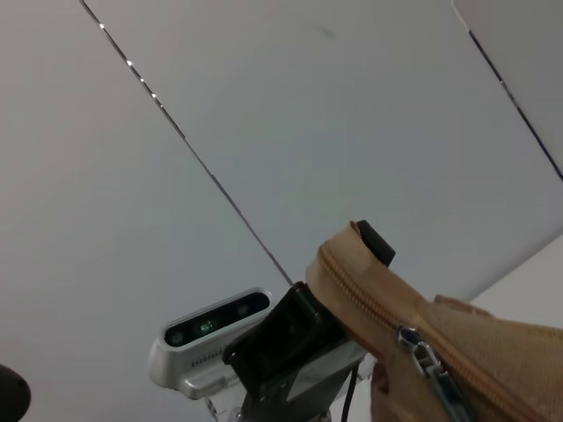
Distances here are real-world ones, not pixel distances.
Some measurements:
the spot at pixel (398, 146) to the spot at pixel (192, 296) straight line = 0.371 m.
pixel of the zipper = (365, 294)
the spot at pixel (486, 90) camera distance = 0.776 m.
